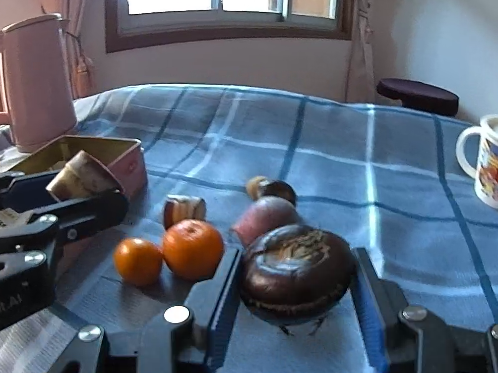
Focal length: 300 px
<question>How far should the jaws open to grab the dark round fruit at pixel (298, 270) (cm)? A rough figure will do.</question>
<answer>~4 cm</answer>
<question>Which has the larger depth value, the pink jug or the dark round fruit at pixel (298, 270)?</question>
<answer>The pink jug</answer>
